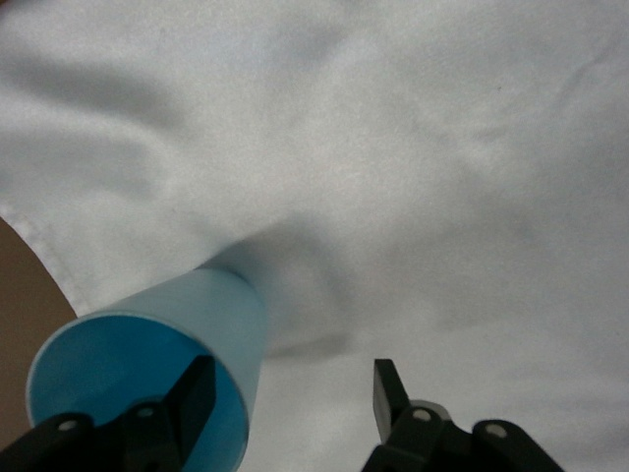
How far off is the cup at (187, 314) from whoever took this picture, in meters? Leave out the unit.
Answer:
0.133
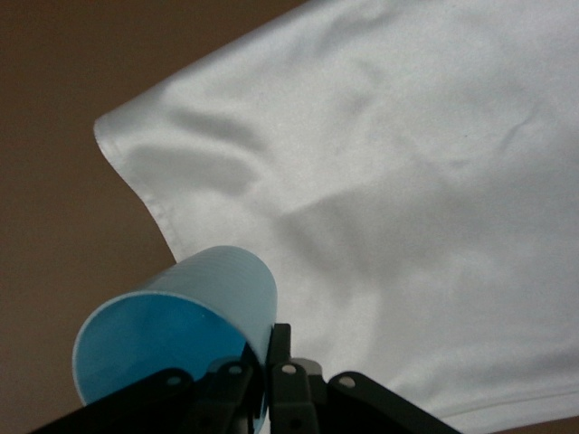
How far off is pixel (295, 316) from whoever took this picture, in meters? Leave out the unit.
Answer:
0.291
